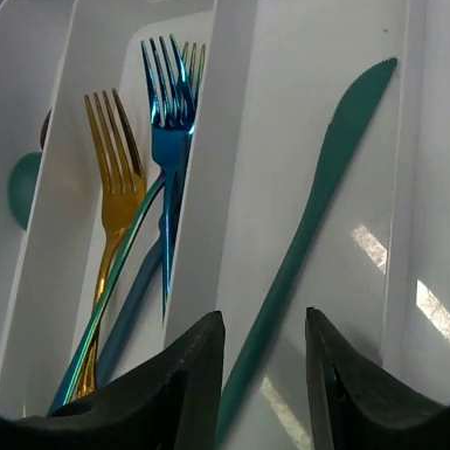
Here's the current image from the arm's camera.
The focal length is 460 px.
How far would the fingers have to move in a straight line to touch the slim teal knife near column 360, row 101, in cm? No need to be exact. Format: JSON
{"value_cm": 10}
